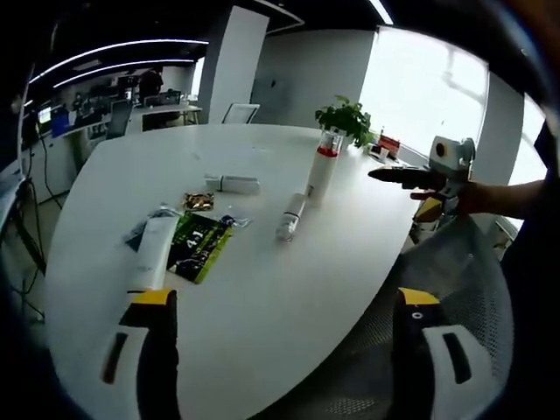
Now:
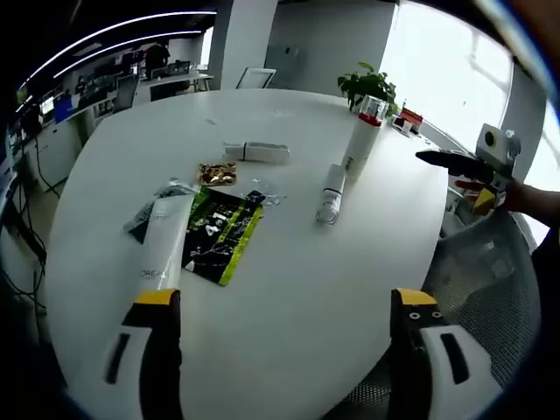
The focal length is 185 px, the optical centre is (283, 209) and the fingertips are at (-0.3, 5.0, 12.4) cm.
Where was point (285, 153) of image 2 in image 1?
[255, 185]
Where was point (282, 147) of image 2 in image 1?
[253, 180]
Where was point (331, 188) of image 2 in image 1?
[290, 212]
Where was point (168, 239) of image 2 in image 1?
[157, 249]
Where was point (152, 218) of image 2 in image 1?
[145, 233]
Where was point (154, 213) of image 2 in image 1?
[147, 230]
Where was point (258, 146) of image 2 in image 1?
[233, 179]
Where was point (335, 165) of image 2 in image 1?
[298, 194]
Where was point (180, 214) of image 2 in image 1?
[167, 231]
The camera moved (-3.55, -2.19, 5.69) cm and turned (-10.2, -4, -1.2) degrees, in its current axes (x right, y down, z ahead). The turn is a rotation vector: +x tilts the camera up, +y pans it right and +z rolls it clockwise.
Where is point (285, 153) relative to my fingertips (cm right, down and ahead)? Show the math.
Match in image 1: (255, 185)
Lens distortion: small
With the camera's turn undone = (255, 185) rotated by (10.2, 4, 1.2) degrees = (268, 150)
Shift in x = 268 - 285 = -17 px
Pixels from centre = 268 - 283 = -15 px
Depth = (focal length * move right - pixels from centre * move ahead) / shift = (185 * (-3.55) - (-15) * 5.69) / (-17) = (-656.75 - (-85.35)) / (-17) = -571.4 / (-17) = 33.6 cm
Right of the camera ~ 0.4 cm
Down from the camera ~ -10.5 cm
Offset = (right, down, depth) - fingertips = (0.4, -10.5, 33.6) - (-0.3, 5.0, 12.4) = (0.7, -15.5, 21.2) cm
Between the fingers? no
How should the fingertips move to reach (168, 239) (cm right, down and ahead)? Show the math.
Match in image 1: (157, 249)
Lens distortion: too large to triangulate
Estimated depth ~ 16.4 cm
Right of the camera ~ -11.9 cm
Down from the camera ~ 3.1 cm
Offset = (right, down, depth) - fingertips = (-11.9, 3.1, 16.4) - (-0.3, 5.0, 12.4) = (-11.6, -1.9, 4.0) cm
Between the fingers? no
